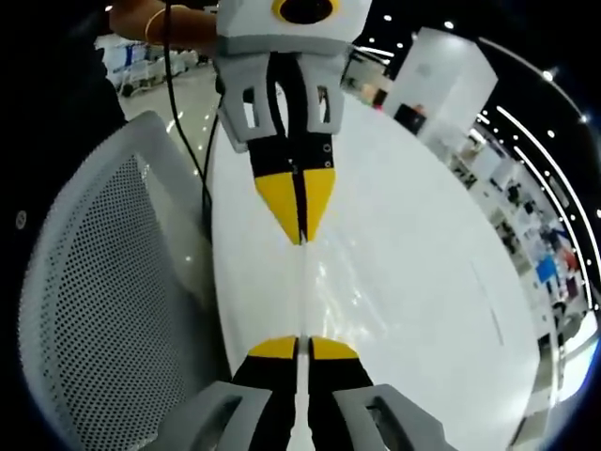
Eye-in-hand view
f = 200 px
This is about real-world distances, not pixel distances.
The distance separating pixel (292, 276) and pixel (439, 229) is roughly 40.8 cm.
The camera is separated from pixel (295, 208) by 12.1 cm.
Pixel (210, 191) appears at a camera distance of 28.1 cm.
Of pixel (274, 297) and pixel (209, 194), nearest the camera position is pixel (274, 297).
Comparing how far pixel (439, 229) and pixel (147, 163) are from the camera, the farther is pixel (439, 229).
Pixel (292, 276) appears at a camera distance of 23.6 cm.
